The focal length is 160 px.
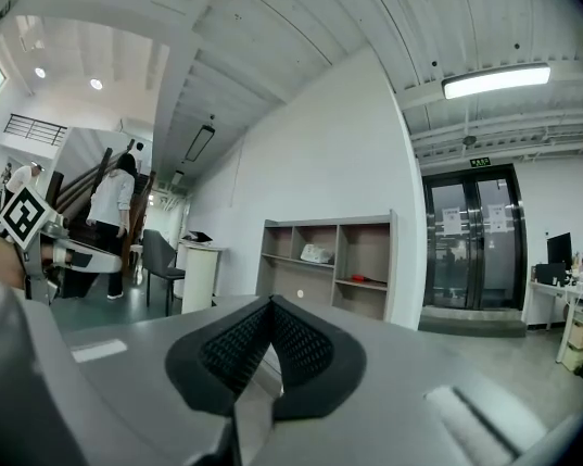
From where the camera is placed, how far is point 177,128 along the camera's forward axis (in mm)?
2080

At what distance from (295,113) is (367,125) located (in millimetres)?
859

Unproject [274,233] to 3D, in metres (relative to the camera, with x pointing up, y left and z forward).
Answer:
(-0.001, 0.137, 1.289)

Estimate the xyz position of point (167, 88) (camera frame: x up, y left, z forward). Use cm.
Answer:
(163.0, 138.0, 113.7)

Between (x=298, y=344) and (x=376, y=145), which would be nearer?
(x=298, y=344)

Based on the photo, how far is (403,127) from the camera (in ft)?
2.67

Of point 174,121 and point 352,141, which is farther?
point 174,121

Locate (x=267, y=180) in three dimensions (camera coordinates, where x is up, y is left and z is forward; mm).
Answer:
(513, 232, 1547)

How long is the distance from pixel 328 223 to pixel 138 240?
4.20 m

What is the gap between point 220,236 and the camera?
2116 millimetres

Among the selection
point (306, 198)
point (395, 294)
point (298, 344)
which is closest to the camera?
point (298, 344)

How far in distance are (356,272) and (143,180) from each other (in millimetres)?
4794

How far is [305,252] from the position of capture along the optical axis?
3.110 ft

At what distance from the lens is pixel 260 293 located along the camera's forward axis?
3.957 ft

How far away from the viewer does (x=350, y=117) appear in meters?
0.97

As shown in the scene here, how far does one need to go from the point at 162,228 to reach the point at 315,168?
16.962ft

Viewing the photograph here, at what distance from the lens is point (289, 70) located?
1.23 m

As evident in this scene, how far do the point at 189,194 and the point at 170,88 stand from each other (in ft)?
11.61

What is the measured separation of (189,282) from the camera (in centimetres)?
132.2

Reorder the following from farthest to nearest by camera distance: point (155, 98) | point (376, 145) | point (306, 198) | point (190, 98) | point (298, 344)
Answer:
point (155, 98)
point (190, 98)
point (306, 198)
point (376, 145)
point (298, 344)

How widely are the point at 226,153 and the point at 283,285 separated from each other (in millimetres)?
2600

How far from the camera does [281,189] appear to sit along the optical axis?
1.38 m

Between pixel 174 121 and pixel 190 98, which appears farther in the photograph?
pixel 174 121
